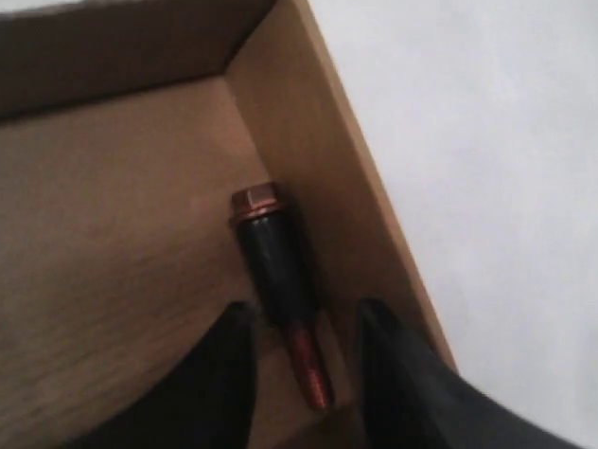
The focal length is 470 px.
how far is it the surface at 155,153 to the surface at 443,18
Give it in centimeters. Approx. 13.9 cm
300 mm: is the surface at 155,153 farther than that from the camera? No
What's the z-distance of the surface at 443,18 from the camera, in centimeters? Approx. 20.1 cm
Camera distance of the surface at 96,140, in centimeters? Approx. 13.5 cm
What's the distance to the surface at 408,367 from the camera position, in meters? Approx. 0.084 m
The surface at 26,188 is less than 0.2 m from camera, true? Yes
